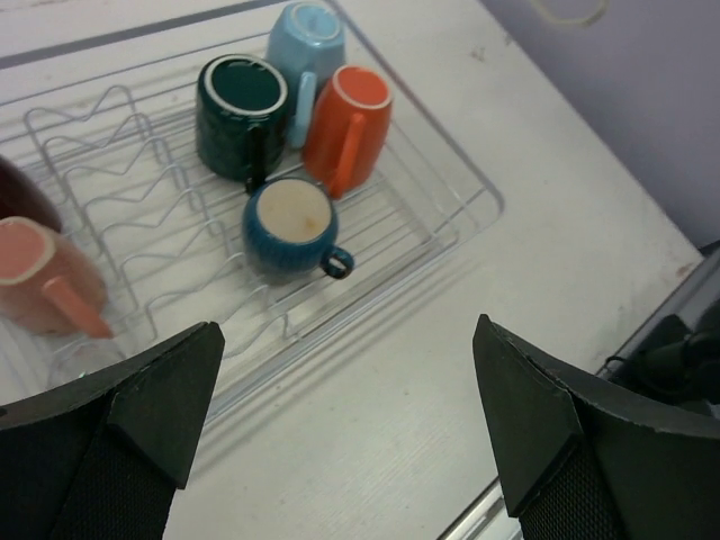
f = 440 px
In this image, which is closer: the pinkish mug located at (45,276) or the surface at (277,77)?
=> Should be the pinkish mug located at (45,276).
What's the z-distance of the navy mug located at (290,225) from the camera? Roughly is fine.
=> I'd say 362 mm.
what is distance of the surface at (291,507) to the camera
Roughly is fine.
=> Around 361 mm.
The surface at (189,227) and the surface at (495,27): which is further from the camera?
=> The surface at (495,27) is further away.
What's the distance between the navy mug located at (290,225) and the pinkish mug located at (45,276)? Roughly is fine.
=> 171 mm or so.
